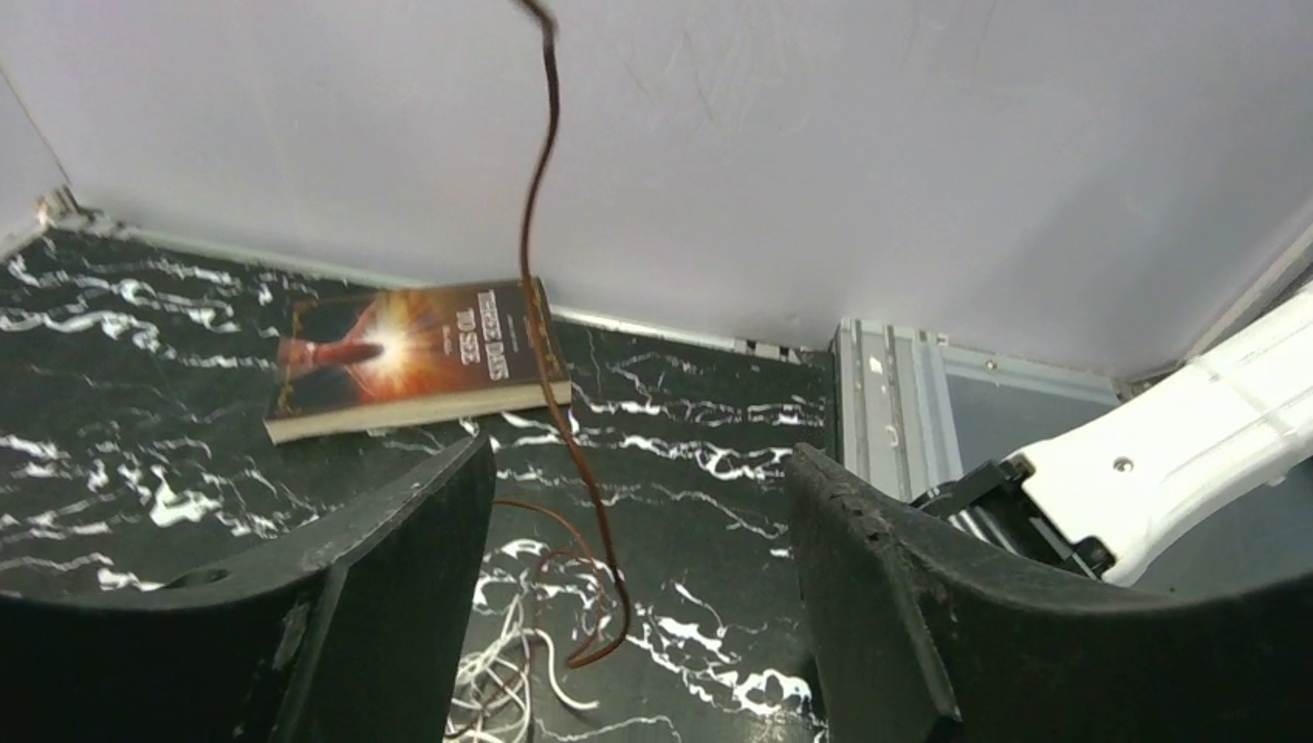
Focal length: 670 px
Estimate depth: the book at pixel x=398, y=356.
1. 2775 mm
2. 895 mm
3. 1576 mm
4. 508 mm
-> 4.
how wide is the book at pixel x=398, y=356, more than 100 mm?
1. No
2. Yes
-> 2.
